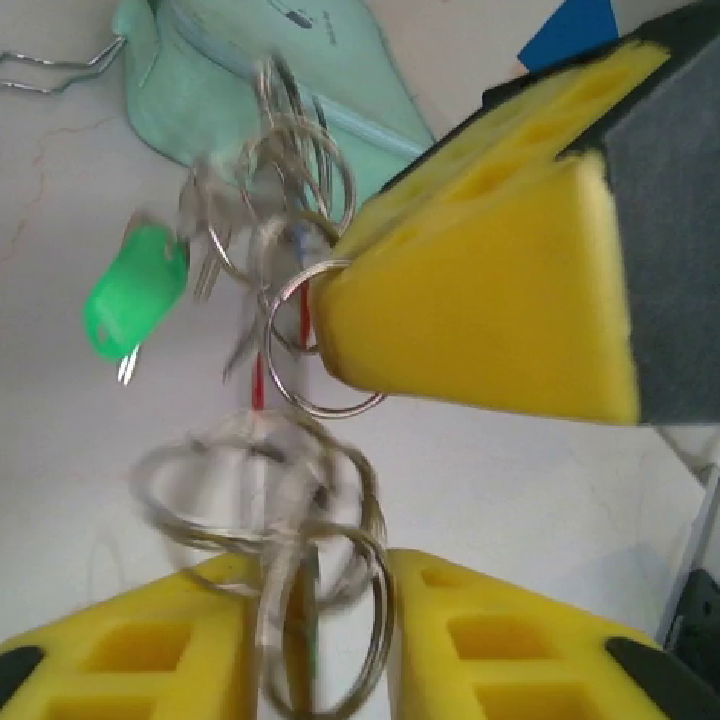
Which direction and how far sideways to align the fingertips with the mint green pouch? Left: 0.075m
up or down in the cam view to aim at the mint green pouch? Up
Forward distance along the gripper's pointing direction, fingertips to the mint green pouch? 0.334m
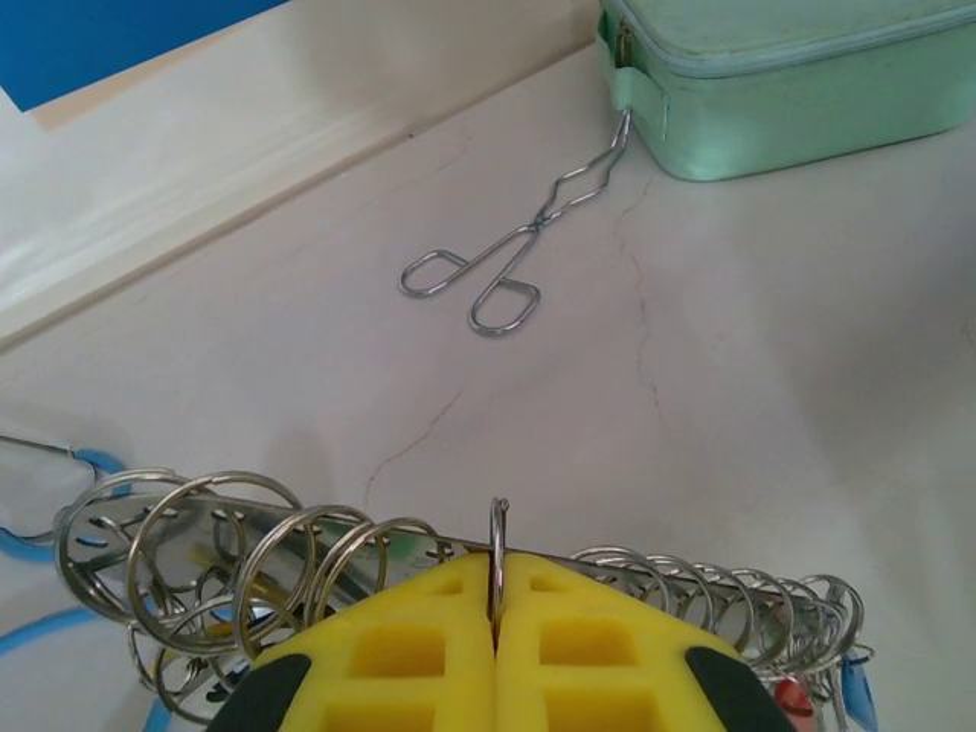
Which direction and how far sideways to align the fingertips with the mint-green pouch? Right: 0.153m
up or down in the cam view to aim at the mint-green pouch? Up
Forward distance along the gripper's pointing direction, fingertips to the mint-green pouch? 0.346m
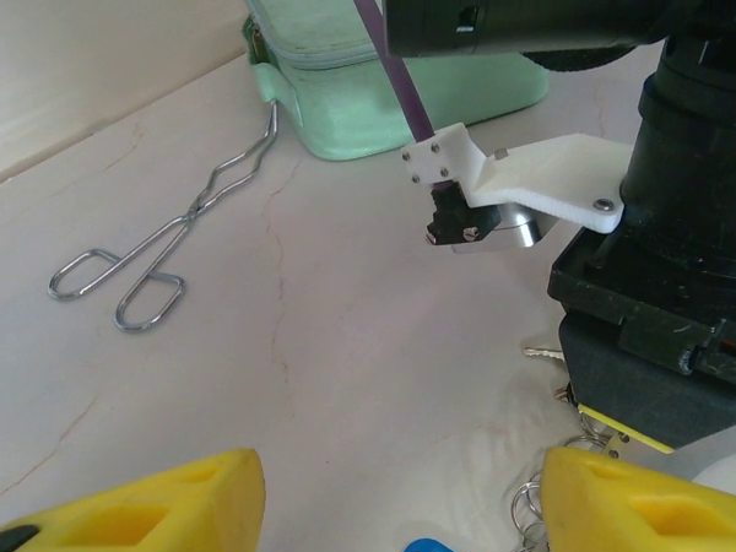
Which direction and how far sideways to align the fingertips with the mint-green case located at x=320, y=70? Left: 0.054m
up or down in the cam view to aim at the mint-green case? Up
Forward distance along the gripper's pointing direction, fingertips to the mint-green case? 0.298m
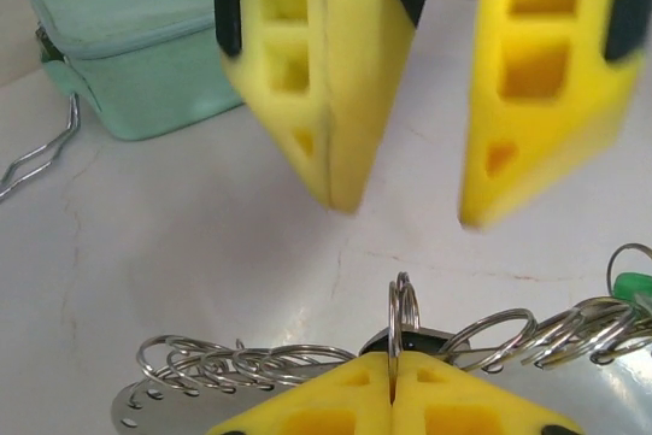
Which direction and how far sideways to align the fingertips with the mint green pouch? Left: 0.212m
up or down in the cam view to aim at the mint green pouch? Up
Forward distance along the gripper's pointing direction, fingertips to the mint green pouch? 0.332m
